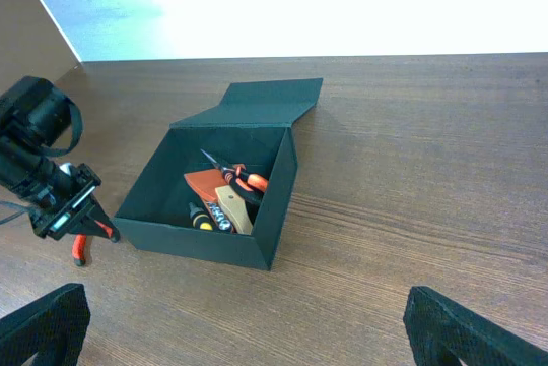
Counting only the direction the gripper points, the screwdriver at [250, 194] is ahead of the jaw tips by 343 millimetres.
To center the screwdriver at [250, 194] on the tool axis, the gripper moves 4 millimetres right and 138 millimetres down.
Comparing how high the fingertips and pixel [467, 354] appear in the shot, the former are higher.
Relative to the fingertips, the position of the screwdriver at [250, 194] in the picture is higher.
